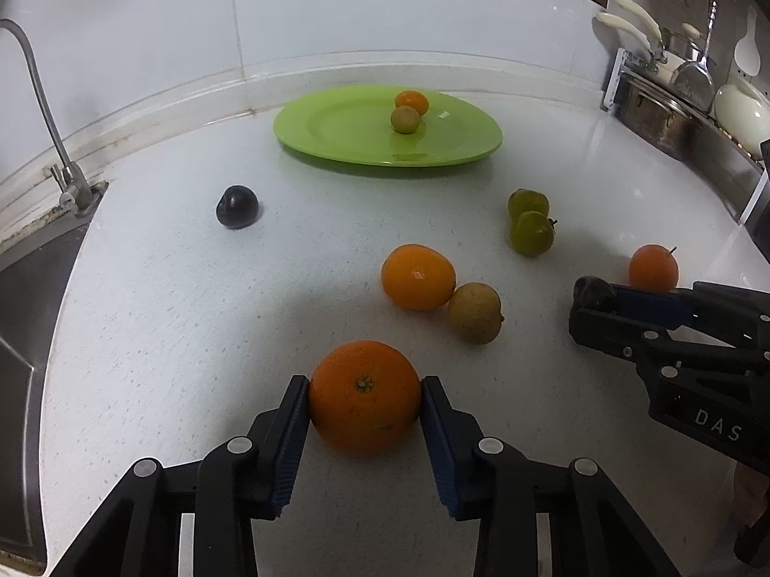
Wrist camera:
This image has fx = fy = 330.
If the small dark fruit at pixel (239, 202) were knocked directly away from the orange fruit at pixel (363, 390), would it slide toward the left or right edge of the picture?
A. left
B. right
A.
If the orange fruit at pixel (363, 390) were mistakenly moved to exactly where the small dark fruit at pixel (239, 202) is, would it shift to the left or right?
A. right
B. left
B.
